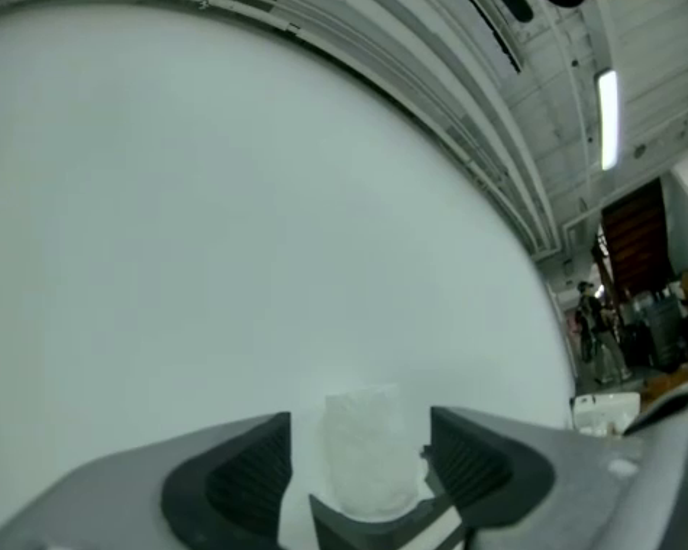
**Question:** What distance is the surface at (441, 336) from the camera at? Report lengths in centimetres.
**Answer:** Roughly 41.2 cm.

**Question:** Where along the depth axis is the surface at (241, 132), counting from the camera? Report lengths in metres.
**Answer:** Roughly 0.319 m.

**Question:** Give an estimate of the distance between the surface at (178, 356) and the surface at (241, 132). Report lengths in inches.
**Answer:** Roughly 13.6 in.

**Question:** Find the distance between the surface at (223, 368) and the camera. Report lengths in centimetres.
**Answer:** Roughly 18.3 cm.

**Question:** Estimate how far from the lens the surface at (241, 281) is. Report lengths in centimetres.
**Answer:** Roughly 22.8 cm.

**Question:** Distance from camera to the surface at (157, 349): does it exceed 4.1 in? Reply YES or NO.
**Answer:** YES.

